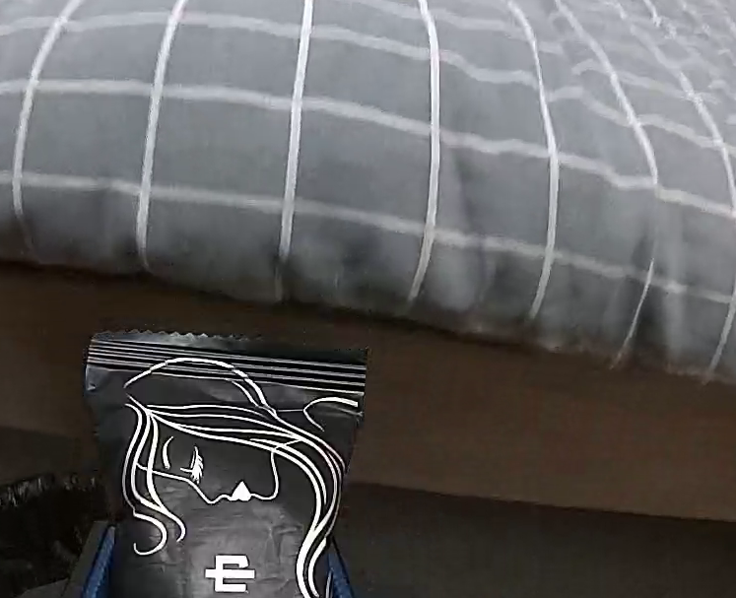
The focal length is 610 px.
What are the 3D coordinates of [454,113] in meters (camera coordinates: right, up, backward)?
(0.034, 0.067, -0.214)

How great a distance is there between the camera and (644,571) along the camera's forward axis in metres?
0.635

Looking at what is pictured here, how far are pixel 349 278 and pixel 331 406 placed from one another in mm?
95

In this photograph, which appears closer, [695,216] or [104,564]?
[104,564]

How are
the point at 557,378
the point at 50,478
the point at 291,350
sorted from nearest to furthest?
the point at 291,350 → the point at 557,378 → the point at 50,478

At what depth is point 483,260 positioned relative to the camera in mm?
215

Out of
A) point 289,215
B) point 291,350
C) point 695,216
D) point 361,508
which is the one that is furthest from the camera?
point 361,508

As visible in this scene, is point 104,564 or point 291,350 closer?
point 104,564

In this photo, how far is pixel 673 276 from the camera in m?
0.221

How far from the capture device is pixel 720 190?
229 millimetres

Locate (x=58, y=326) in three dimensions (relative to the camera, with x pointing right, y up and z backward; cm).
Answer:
(-15.0, -1.1, -27.0)

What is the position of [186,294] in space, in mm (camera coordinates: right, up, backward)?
(-76, 3, -250)

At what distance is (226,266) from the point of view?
8.10 inches

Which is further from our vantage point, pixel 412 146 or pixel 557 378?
pixel 557 378

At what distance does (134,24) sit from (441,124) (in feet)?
0.396

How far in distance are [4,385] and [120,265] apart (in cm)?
18.0

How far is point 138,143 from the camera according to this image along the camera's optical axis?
19.3 centimetres

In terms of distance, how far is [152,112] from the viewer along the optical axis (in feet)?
0.637

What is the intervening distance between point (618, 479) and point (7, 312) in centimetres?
38.2

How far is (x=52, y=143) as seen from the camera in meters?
0.190

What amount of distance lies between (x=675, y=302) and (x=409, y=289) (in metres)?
0.111

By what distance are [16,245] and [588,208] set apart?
0.703 feet

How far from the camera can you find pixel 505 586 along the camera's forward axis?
1.957 ft
